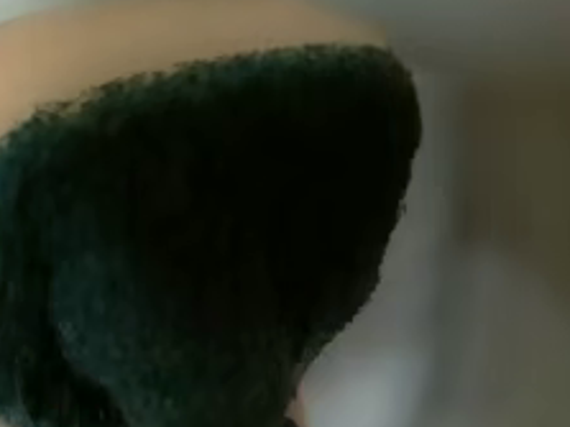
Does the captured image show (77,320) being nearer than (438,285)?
Yes

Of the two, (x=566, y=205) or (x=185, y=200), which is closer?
(x=185, y=200)

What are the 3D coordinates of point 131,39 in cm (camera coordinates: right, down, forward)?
(-1.7, -1.9, 8.8)

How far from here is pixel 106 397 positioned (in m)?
0.078

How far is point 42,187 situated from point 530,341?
73 millimetres

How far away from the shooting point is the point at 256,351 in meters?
0.078

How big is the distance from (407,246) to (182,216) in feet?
0.153

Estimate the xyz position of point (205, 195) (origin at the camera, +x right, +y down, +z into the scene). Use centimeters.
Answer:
(-0.7, -0.2, 7.3)

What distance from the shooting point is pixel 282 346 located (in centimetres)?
7.9

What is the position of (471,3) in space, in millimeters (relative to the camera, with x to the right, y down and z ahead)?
(22, -25, 99)

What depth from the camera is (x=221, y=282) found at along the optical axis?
75mm

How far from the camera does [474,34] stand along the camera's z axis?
101 millimetres

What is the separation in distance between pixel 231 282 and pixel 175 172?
0.011 m

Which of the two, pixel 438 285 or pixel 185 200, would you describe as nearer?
pixel 185 200

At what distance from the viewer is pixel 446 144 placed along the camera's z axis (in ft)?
0.357

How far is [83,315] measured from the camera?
0.240ft

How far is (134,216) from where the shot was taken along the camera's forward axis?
71 mm

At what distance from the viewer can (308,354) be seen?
8.2 centimetres

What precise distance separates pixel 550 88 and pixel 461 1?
0.051ft
